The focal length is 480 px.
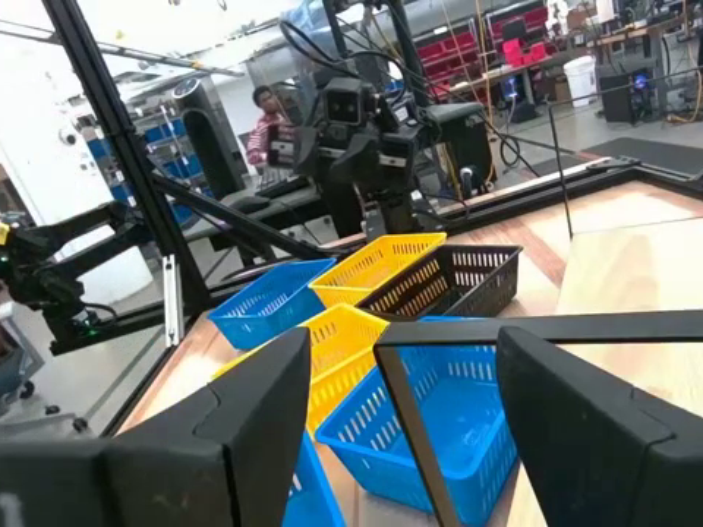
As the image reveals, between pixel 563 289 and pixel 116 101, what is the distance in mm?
655

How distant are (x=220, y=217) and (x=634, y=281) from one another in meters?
0.61

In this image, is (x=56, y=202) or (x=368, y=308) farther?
(x=56, y=202)

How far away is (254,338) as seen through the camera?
0.59 metres

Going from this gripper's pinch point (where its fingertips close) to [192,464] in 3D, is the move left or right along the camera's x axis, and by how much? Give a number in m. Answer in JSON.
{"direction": "left", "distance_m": 0.029}

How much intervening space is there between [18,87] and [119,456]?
3.59 metres

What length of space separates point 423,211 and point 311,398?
1.486 ft

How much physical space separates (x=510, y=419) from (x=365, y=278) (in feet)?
1.76

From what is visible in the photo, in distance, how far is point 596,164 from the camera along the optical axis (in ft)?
2.62

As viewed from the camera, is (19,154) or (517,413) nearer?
(517,413)

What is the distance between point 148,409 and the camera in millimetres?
550

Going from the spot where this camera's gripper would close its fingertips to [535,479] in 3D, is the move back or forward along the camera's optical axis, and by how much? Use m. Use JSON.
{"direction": "back", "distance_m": 0.022}

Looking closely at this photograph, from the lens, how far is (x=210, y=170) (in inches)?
68.12

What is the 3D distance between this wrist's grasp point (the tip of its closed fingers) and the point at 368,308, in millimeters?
383

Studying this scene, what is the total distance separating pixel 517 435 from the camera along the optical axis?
0.09 metres

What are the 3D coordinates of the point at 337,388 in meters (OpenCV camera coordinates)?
(-0.011, 0.101, 0.382)

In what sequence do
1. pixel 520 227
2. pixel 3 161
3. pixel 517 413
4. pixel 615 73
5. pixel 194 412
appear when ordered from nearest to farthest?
pixel 194 412 → pixel 517 413 → pixel 520 227 → pixel 3 161 → pixel 615 73

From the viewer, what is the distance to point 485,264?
1.701ft

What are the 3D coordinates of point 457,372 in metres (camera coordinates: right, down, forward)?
(0.092, 0.094, 0.405)

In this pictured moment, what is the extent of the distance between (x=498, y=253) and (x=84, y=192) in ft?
10.73

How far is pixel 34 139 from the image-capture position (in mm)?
2900

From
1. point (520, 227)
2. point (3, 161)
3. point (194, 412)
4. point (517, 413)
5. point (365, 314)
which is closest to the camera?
point (194, 412)

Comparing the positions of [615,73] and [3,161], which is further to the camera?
[615,73]

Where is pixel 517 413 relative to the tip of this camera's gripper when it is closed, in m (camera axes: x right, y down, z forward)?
(0.020, 0.011, -0.016)

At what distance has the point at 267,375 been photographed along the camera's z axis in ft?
0.26

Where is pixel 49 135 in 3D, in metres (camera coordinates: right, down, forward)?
(-1.886, -0.799, 2.969)

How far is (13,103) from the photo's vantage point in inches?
110.88
